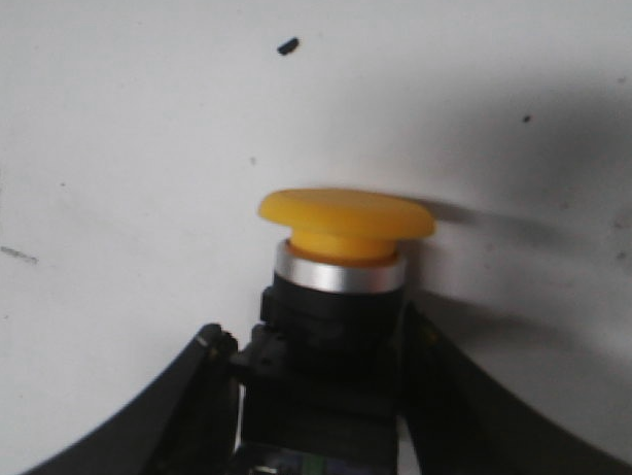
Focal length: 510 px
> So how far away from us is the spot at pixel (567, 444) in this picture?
Around 70mm
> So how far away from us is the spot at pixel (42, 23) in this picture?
Around 153mm
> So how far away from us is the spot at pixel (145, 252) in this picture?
Around 153mm
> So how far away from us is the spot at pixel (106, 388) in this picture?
Around 166mm
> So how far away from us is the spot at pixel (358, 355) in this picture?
Around 102mm
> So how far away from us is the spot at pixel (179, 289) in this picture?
Around 151mm
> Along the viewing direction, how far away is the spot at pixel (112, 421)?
Around 75mm
